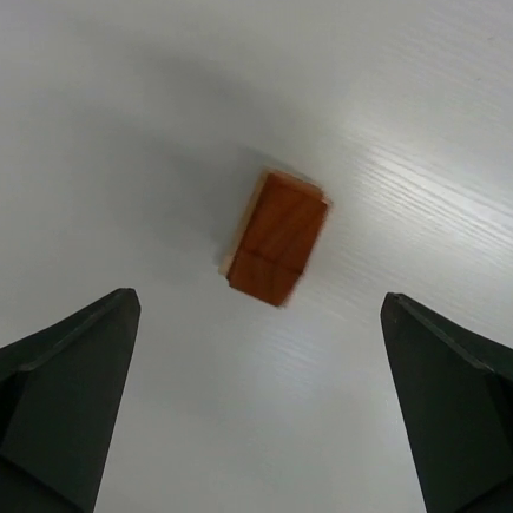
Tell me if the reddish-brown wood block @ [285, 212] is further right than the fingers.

yes

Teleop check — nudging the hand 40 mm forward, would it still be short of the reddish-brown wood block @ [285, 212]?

yes

